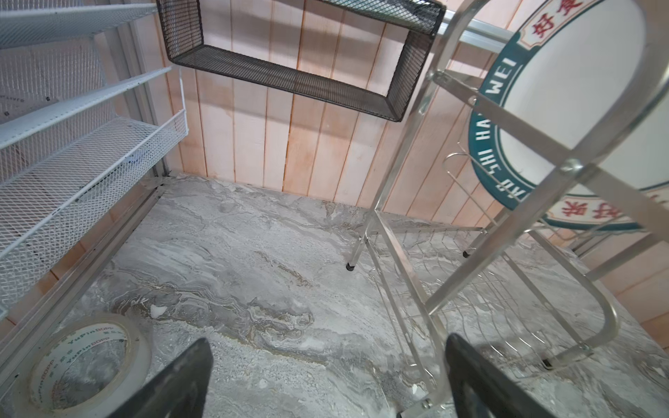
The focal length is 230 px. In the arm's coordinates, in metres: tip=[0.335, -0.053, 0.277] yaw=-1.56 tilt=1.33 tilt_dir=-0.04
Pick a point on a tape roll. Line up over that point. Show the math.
Tape roll: at (83, 361)
Spot straight below the gripper: below the picture
Gap right in the picture ≈ -0.240 m
Gap up in the picture ≈ 0.072 m
Picture right, in the arm's axes = (cos(yaw), sin(yaw)) = (cos(-1.56), sin(-1.56)) = (0.011, -1.000)
Picture up, in the arm's axes = (-sin(yaw), cos(yaw)) = (1.000, 0.011)
Move = gap right × picture right + gap up × picture up = -0.240 × (0.011, -1.000) + 0.072 × (1.000, 0.011) = (0.069, 0.241) m
Target = tip + move = (0.335, -0.053) + (0.069, 0.241) = (0.404, 0.188) m
Length of the move = √(0.069² + 0.241²) = 0.251 m
Lined up before moving (within 0.02 m)? 0.251 ≥ 0.02, so no
